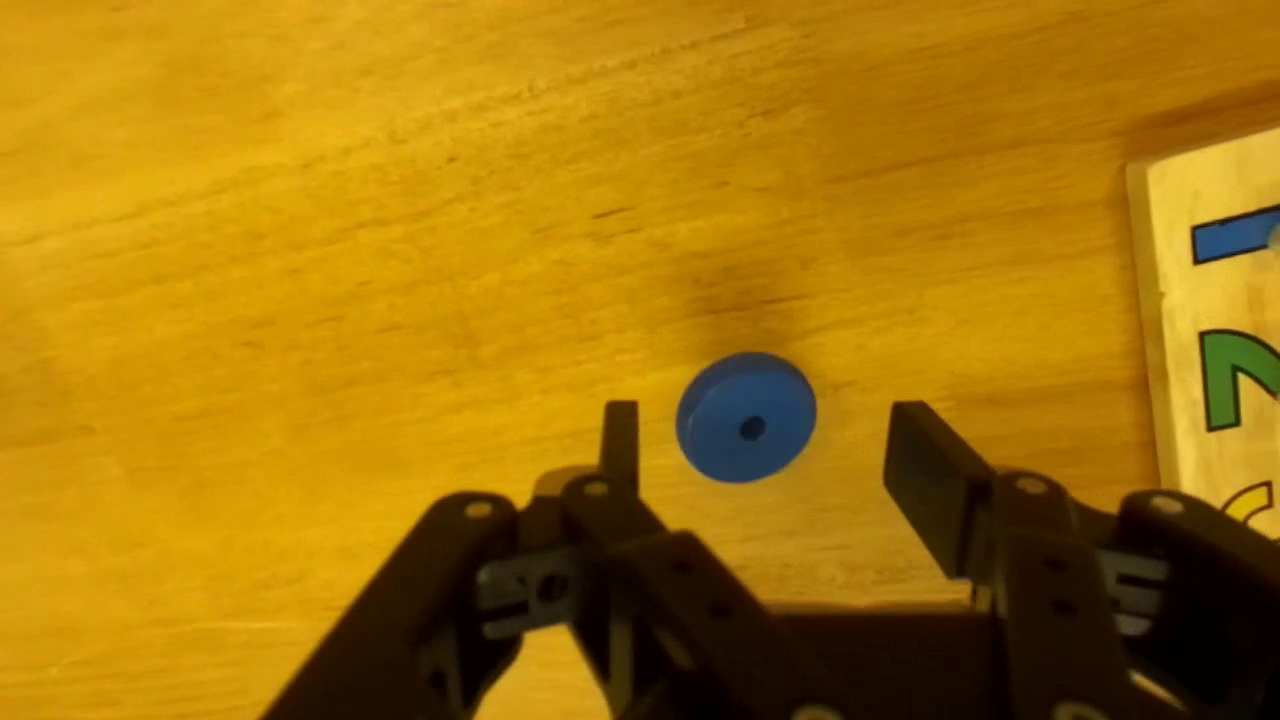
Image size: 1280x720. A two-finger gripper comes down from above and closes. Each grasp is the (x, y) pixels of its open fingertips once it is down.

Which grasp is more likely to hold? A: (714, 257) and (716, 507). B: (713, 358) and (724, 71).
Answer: A

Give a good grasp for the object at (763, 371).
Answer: [[648, 386], [847, 392]]

